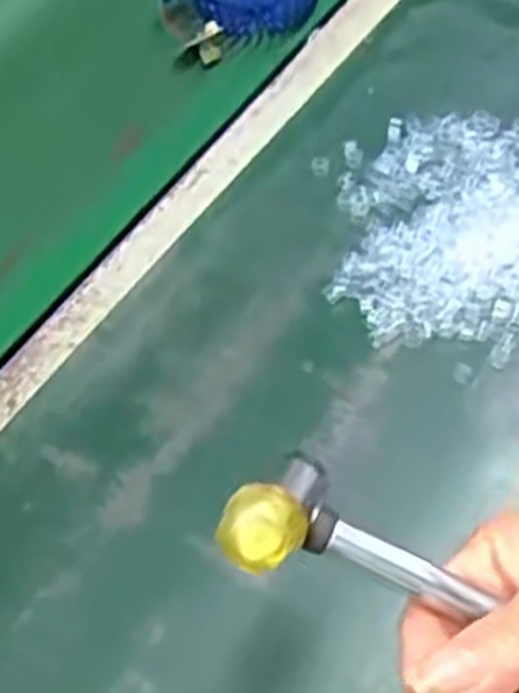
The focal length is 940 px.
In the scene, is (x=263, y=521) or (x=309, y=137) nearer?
(x=263, y=521)

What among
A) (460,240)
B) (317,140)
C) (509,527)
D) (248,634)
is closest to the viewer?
(509,527)

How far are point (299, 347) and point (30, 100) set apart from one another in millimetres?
399

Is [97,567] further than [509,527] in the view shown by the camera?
Yes

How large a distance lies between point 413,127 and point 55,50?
328 mm

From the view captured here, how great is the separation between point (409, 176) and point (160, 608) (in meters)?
0.273

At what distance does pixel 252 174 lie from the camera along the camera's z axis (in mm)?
541

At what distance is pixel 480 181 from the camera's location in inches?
20.08

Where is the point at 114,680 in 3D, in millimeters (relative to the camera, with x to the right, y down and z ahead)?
(-59, 135, 374)

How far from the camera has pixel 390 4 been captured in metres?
0.626

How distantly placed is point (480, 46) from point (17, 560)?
41.1 centimetres

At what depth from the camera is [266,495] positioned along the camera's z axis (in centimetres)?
27.3

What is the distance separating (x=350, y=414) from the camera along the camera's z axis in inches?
17.25

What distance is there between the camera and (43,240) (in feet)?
2.604

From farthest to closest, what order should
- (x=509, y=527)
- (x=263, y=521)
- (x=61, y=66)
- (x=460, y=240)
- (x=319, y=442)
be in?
(x=61, y=66) → (x=460, y=240) → (x=319, y=442) → (x=509, y=527) → (x=263, y=521)

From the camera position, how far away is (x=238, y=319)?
0.488m

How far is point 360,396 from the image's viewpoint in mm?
444

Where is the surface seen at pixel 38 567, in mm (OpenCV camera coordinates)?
(-95, 96, 405)

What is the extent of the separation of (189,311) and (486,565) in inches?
9.69

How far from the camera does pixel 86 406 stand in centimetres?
45.7

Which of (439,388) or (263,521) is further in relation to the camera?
(439,388)

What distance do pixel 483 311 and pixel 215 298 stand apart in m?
0.138

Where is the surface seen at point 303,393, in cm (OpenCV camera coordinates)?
(2.1, 2.3, 45.1)
